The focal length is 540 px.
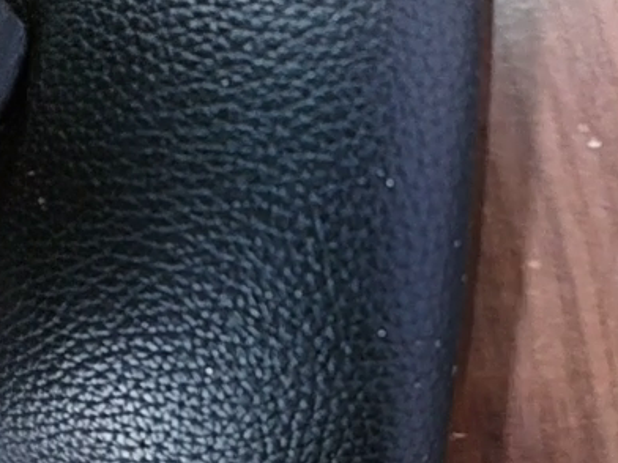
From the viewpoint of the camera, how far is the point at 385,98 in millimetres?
76

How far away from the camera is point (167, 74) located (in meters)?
0.080

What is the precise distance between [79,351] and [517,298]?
0.073m

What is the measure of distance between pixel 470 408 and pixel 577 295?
1.08 inches

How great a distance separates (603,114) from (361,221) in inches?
1.74

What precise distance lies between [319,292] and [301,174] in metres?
0.017

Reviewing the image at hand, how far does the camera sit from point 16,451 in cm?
8.5

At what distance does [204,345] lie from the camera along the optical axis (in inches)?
3.12

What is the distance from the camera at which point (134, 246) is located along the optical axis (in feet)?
0.266

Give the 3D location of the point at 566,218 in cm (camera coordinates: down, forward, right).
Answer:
(-0.3, 8.0, 4.2)

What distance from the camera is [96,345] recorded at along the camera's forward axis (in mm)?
81

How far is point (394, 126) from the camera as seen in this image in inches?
3.00

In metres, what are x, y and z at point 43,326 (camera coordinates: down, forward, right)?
(0.015, 0.082, -0.045)

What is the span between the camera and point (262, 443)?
0.078 m

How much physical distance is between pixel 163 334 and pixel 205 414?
0.014 metres

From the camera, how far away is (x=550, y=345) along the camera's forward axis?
0.082 metres

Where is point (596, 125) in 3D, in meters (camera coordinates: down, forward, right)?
(-0.018, 0.078, 0.047)
